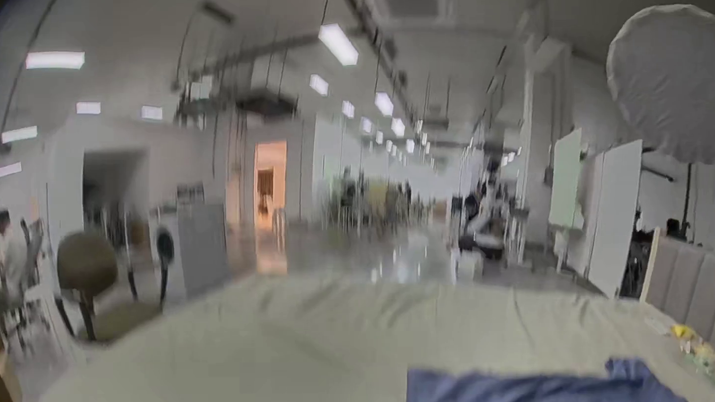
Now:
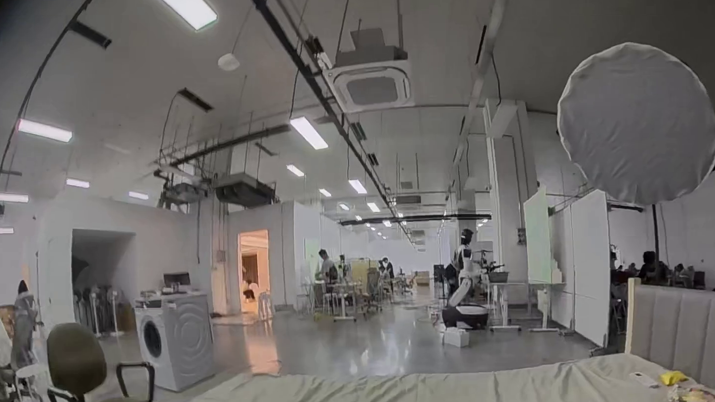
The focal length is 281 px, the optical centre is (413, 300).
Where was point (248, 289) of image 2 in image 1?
[262, 204]
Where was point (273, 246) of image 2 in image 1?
[291, 161]
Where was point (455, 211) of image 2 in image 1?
[482, 142]
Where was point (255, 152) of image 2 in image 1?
[279, 64]
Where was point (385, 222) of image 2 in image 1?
[409, 145]
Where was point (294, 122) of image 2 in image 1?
[323, 32]
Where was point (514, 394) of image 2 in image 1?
[533, 312]
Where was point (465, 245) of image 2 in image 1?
[491, 173]
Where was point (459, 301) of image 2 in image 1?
[477, 228]
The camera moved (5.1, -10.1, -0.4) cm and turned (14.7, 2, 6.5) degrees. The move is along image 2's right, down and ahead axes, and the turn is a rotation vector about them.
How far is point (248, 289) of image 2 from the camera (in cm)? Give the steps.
Match in image 1: (262, 204)
Lens distortion: too large to triangulate
Depth ≈ 689.6 cm
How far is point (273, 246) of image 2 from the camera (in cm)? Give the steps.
Match in image 1: (291, 161)
Lens distortion: too large to triangulate
Depth ≈ 682.5 cm
